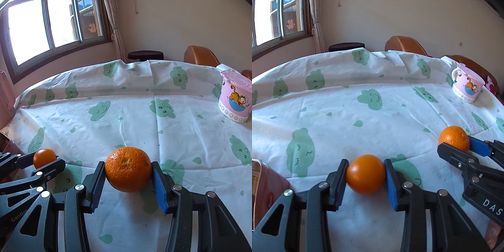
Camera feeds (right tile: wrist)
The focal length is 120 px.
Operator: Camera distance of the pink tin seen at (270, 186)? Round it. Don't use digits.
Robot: Six centimetres
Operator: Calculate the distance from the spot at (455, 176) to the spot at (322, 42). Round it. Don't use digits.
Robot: Two hundred thirty-five centimetres
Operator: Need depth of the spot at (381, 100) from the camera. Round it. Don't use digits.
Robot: Twenty-one centimetres
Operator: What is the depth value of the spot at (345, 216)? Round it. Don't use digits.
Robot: Eight centimetres
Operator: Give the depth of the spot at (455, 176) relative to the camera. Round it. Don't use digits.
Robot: Twelve centimetres
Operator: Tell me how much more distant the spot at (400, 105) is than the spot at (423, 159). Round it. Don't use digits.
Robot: Seven centimetres
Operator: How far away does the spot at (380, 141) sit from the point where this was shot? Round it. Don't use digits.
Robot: Fifteen centimetres
